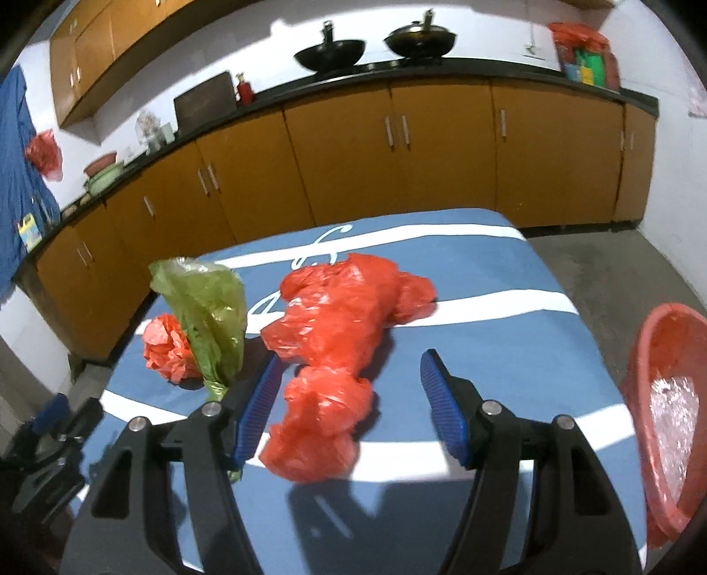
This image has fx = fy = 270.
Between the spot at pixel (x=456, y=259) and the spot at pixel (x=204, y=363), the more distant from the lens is the spot at pixel (x=456, y=259).
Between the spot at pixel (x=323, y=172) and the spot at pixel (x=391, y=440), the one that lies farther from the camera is the spot at pixel (x=323, y=172).
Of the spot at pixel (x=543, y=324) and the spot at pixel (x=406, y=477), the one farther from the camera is the spot at pixel (x=543, y=324).
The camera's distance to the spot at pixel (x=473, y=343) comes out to 20.1 centimetres.
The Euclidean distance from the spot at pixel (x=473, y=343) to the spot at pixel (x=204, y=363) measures 20.8 centimetres.
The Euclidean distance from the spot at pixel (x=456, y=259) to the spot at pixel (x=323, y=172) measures 80.1 centimetres.
